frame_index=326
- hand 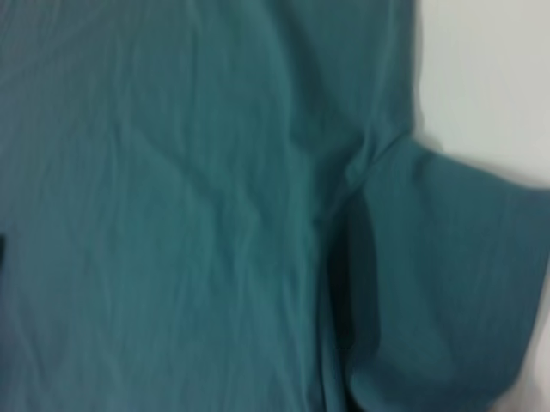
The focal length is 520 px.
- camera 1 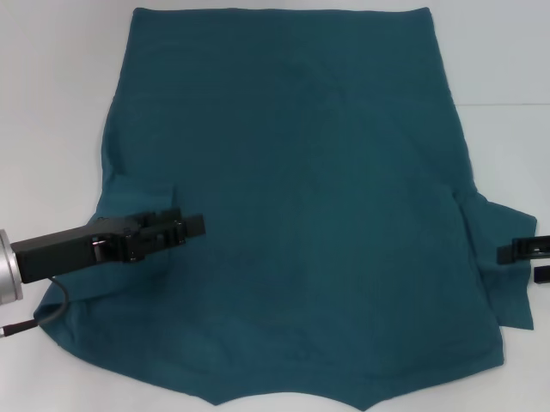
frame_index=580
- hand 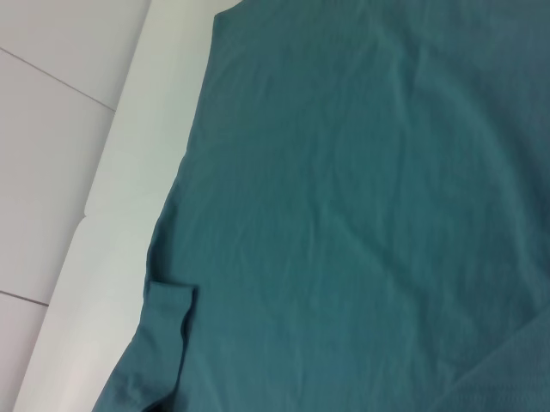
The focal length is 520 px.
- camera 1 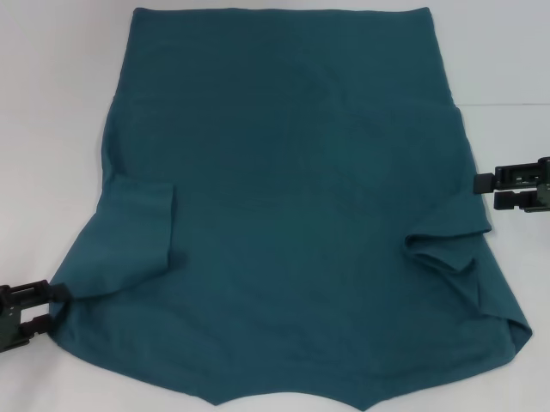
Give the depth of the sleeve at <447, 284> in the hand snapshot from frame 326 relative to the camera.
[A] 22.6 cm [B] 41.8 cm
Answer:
A
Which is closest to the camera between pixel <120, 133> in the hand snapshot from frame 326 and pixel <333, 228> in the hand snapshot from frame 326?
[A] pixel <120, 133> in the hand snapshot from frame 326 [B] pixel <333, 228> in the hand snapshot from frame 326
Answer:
B
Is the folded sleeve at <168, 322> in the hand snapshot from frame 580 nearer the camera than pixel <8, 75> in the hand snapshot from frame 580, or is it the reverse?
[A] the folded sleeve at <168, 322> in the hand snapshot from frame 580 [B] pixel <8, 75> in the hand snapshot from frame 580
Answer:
A
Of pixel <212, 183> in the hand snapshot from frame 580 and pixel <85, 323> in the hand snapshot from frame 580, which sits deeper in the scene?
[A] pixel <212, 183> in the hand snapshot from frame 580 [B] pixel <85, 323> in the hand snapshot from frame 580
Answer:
B
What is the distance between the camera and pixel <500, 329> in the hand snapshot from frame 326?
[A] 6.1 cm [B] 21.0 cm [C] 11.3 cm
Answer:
B
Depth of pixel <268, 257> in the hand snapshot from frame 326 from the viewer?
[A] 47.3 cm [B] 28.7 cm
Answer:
B
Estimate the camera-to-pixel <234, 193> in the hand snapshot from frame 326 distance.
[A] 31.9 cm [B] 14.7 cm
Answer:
A
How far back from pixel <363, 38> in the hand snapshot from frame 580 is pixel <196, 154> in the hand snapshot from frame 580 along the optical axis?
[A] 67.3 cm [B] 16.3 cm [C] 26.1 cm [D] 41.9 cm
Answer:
B
